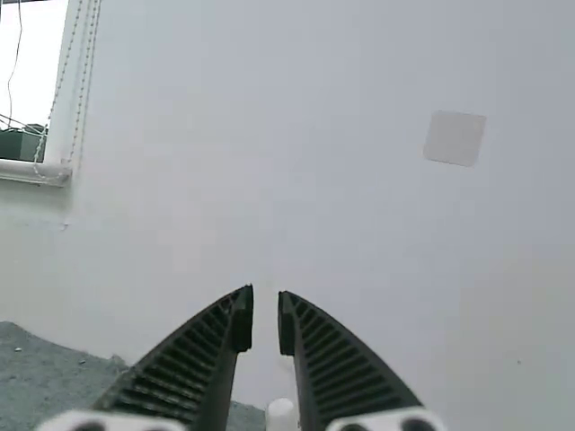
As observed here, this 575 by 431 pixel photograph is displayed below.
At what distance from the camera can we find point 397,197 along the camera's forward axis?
483 millimetres

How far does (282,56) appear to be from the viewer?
53.6 cm

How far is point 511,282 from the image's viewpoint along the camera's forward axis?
0.44 metres

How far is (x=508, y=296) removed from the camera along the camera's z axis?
1.442 ft

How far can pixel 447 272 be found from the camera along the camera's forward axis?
1.514ft

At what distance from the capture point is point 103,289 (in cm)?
61.1

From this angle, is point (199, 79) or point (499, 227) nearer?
point (499, 227)

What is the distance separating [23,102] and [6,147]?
8.1 centimetres

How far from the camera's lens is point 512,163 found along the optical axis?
445 millimetres

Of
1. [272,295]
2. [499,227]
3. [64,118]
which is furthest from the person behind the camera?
[64,118]

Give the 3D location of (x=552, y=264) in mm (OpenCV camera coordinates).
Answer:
(268, 51, 426)

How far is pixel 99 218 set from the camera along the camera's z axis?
0.62 meters

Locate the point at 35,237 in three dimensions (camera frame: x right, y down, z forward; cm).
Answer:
(-42.1, 3.5, 65.5)

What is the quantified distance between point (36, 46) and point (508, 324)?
810 millimetres

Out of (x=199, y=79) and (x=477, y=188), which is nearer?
(x=477, y=188)

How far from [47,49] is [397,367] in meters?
0.72

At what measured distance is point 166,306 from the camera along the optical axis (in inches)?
22.70

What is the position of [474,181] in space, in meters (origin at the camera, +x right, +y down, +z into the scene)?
(0.201, -0.039, 0.457)

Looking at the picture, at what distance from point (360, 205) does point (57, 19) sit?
1.933ft

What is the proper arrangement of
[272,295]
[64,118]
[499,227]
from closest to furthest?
[499,227], [272,295], [64,118]

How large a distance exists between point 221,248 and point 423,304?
0.27 m

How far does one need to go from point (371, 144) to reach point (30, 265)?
0.57m
